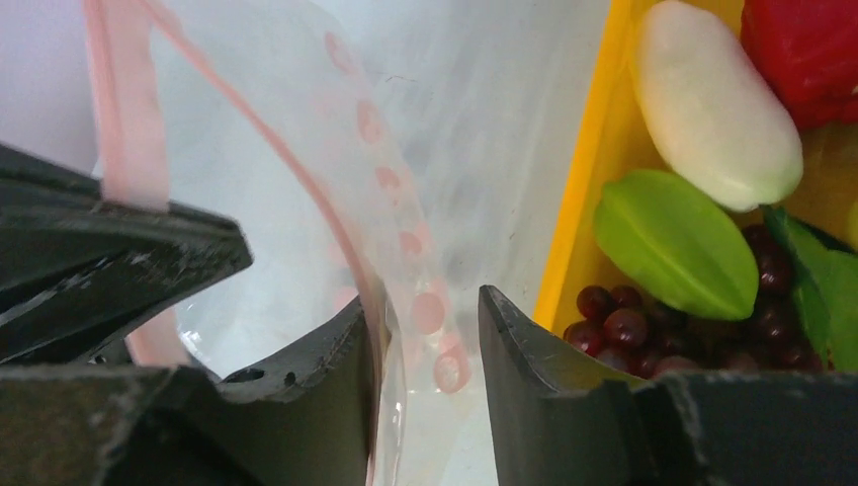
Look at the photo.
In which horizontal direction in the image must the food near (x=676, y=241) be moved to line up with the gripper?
Left
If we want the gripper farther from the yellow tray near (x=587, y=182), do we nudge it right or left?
Left
